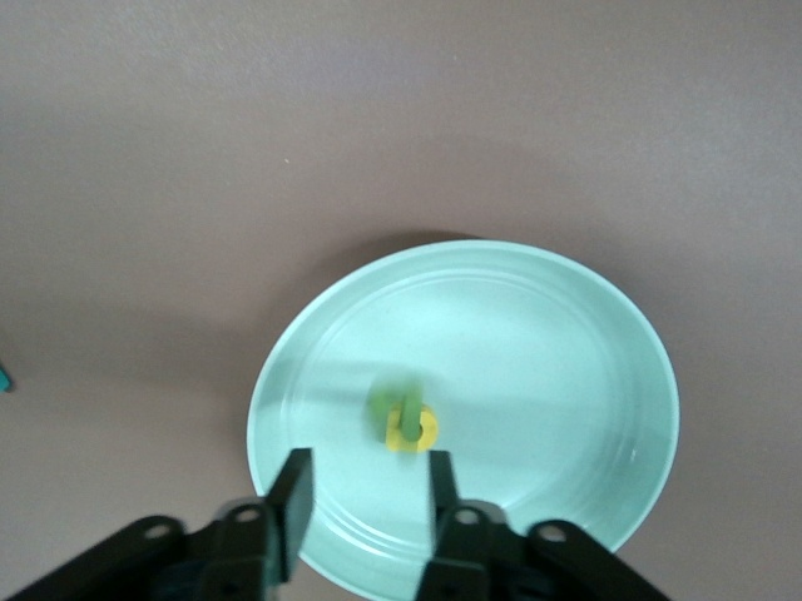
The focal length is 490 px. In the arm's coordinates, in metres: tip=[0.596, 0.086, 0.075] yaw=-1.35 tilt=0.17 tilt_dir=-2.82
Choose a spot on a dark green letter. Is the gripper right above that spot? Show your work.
Dark green letter: pixel (386, 408)
Going straight down, the gripper lands at: (377, 383)
Gap right in the image ≈ 0.005 m
Gap up in the image ≈ -0.014 m
Image right, in the arm's axes = (cos(yaw), sin(yaw)) = (cos(-1.35), sin(-1.35)) = (0.219, -0.976)
Image up, in the arm's axes = (-sin(yaw), cos(yaw)) = (0.976, 0.219)
Move = gap right × image right + gap up × image up = 0.005 × (0.219, -0.976) + (-0.014) × (0.976, 0.219) = (-0.013, -0.008) m
Target = tip + move = (0.596, 0.086) + (-0.013, -0.008) = (0.583, 0.078) m
Distance to move = √((-0.013)² + (-0.008)²) = 0.015 m
Lined up (within 0.02 m)? 0.015 < 0.02, so yes
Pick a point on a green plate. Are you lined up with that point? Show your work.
Green plate: pixel (564, 363)
Going straight down, the gripper lands at: (377, 383)
Gap right in the image ≈ 0.090 m
Gap up in the image ≈ 0.009 m
Image right, in the arm's axes = (cos(yaw), sin(yaw)) = (cos(-1.35), sin(-1.35)) = (0.219, -0.976)
Image up, in the arm's axes = (-sin(yaw), cos(yaw)) = (0.976, 0.219)
Move = gap right × image right + gap up × image up = 0.090 × (0.219, -0.976) + 0.009 × (0.976, 0.219) = (0.028, -0.086) m
Target = tip + move = (0.596, 0.086) + (0.028, -0.086) = (0.624, 0.000) m
Distance to move = √(0.028² + (-0.086)²) = 0.090 m
Lined up (within 0.02 m)? 0.090 ≥ 0.02, so no
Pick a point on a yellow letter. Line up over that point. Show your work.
Yellow letter: pixel (429, 427)
Going straight down, the gripper lands at: (377, 383)
Gap right in the image ≈ 0.025 m
Gap up in the image ≈ -0.020 m
Image right, in the arm's axes = (cos(yaw), sin(yaw)) = (cos(-1.35), sin(-1.35)) = (0.219, -0.976)
Image up, in the arm's axes = (-sin(yaw), cos(yaw)) = (0.976, 0.219)
Move = gap right × image right + gap up × image up = 0.025 × (0.219, -0.976) + (-0.020) × (0.976, 0.219) = (-0.014, -0.029) m
Target = tip + move = (0.596, 0.086) + (-0.014, -0.029) = (0.582, 0.057) m
Distance to move = √((-0.014)² + (-0.029)²) = 0.032 m
Lined up to begin with (within 0.02 m)? 0.032 ≥ 0.02, so no
